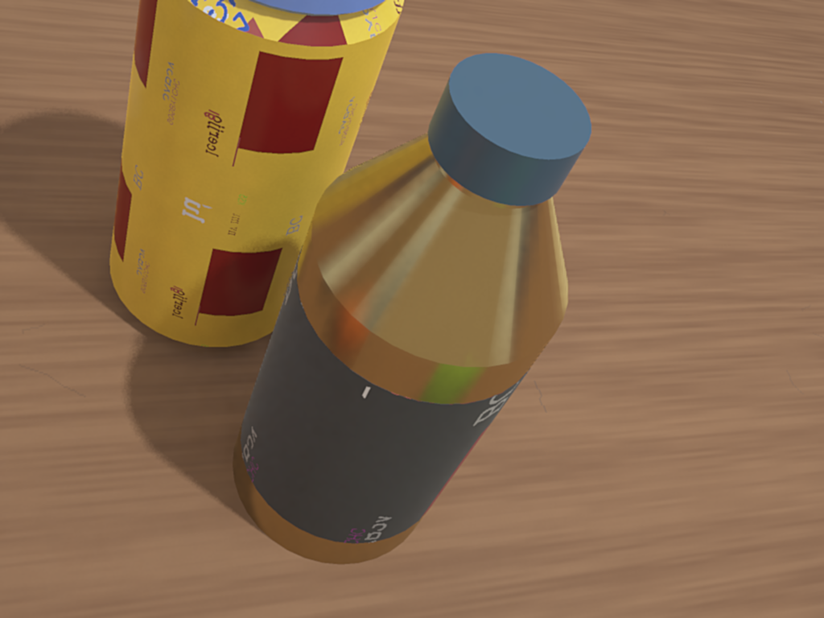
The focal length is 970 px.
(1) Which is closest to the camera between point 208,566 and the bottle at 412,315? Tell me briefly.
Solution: Going with the bottle at 412,315.
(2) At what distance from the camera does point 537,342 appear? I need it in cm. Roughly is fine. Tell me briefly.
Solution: The camera is 22 centimetres from point 537,342.
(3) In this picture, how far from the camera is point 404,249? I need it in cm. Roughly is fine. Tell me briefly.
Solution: It's 20 centimetres away.
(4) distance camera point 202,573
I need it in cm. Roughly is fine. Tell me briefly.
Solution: Depth: 27 centimetres.
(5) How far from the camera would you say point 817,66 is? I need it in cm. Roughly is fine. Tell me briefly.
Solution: 56 centimetres from the camera.
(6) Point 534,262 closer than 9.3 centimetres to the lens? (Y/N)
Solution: N
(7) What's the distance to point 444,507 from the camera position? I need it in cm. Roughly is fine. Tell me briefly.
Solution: It's about 31 centimetres away.
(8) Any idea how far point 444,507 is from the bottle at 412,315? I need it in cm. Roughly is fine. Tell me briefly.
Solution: About 12 centimetres apart.
